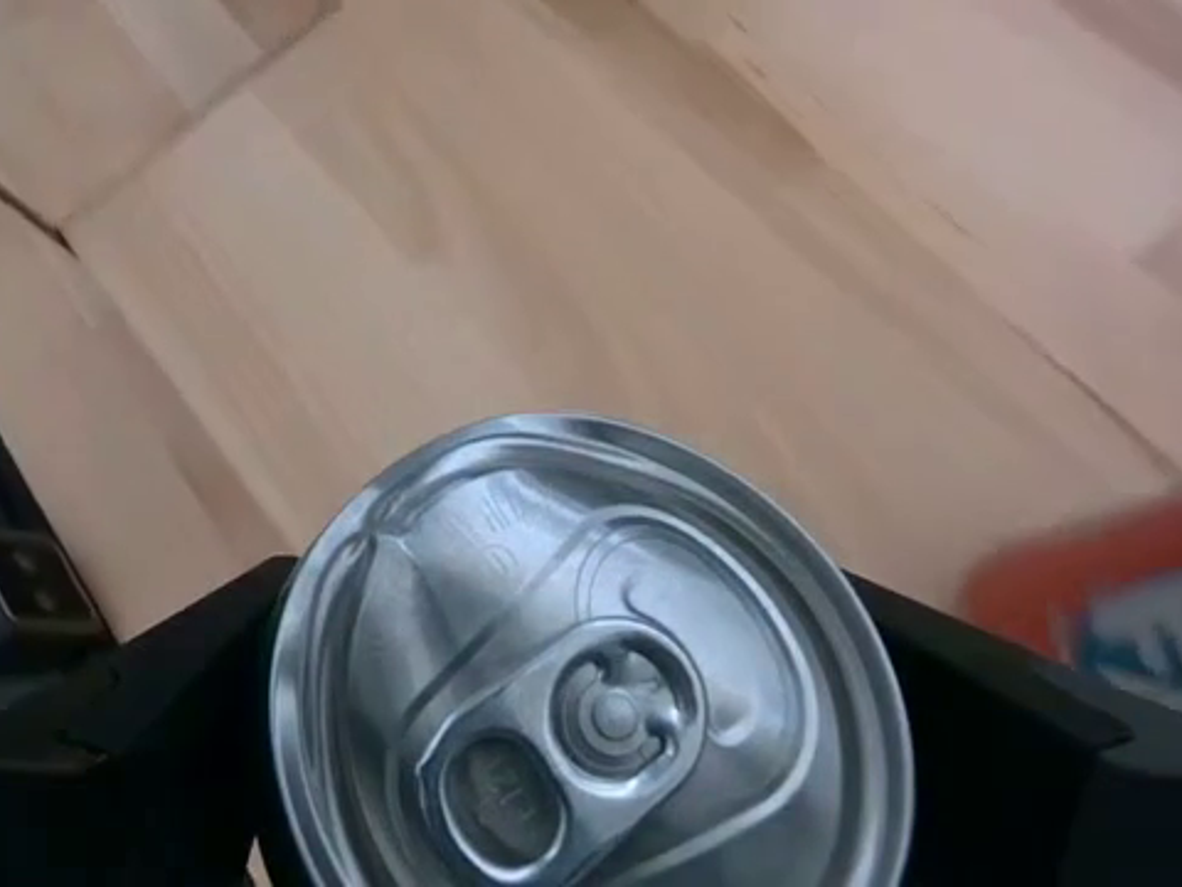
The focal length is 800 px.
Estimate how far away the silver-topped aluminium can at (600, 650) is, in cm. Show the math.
Actual size: about 5.4 cm
Opposite edges: (274, 650), (882, 650)
Size in the image = 882 - 274 = 608 px
Depth = focal length * actual size / size in the image = 800 * 5.4 / 608 = 7.1 cm
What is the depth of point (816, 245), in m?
0.259
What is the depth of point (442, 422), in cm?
26.2
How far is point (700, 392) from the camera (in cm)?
24.9
